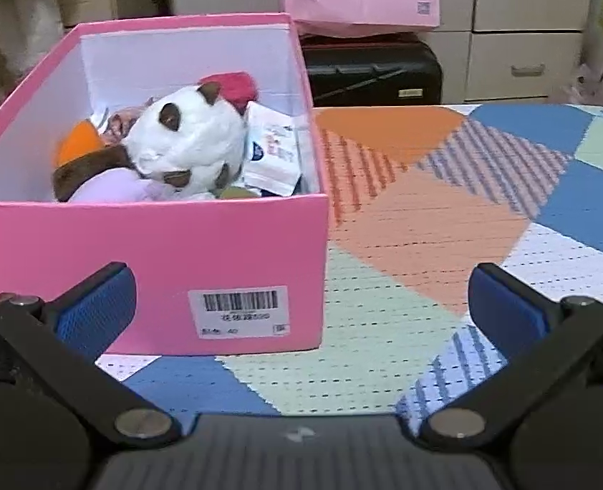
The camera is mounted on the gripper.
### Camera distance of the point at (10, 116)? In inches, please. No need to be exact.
13 inches

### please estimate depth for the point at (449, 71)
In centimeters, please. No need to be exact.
124 centimeters

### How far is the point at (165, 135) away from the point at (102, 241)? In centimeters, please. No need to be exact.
13 centimeters

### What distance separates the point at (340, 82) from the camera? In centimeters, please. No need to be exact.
99 centimeters

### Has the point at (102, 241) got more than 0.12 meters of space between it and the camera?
yes

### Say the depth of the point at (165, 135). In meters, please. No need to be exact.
0.34 meters

